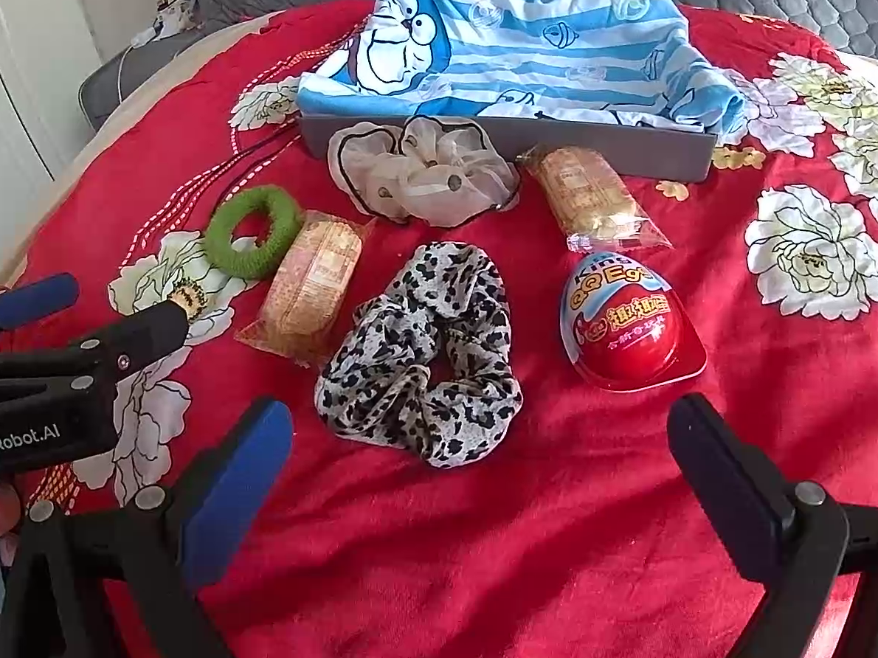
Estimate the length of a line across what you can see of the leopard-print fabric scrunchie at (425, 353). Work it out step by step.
Real size ≈ 9.4 cm
Opposite edges: (388, 447), (494, 262)
Size in pixels = √((494 − 388)² + (447 − 262)²) = 213 px
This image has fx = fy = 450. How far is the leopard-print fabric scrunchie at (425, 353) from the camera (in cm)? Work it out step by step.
Depth = focal length × real size / size in pixels = 450 × 9.4 / 213 = 19.9 cm
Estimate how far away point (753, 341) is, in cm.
19.1
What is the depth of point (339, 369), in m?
0.162
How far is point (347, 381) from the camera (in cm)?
16.8
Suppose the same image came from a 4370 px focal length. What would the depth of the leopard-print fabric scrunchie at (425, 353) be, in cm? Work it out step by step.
Depth = focal length × real size / size in pixels = 4370 × 9.4 / 213 = 192.9 cm
